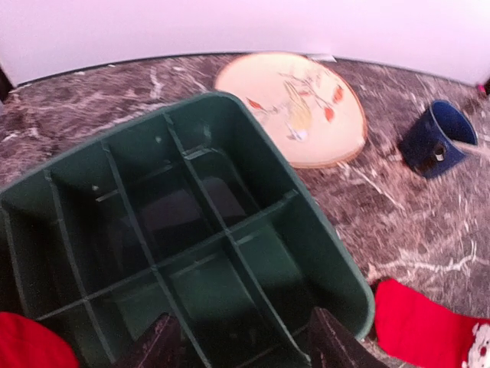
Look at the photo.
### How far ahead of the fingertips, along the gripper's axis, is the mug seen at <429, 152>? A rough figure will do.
roughly 0.20 metres

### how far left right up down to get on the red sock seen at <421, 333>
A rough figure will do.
0.21 metres right, then 0.16 metres down

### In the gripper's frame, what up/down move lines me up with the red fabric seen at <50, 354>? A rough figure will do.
0.08 metres down

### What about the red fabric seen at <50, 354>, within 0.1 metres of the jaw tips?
nope

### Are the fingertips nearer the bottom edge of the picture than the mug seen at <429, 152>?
yep

